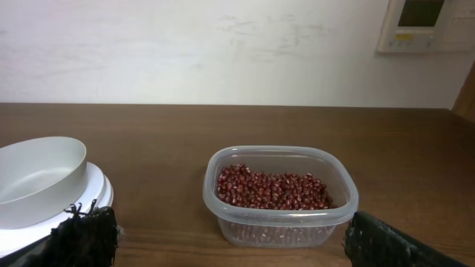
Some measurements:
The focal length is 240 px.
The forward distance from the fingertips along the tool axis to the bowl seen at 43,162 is 7.6 inches.
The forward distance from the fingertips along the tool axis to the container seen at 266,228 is 4.2 inches.
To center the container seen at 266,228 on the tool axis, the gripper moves 1.2 inches to the right and 4.6 inches down.
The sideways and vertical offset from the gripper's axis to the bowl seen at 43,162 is 9.9 inches to the left and 3.6 inches down.
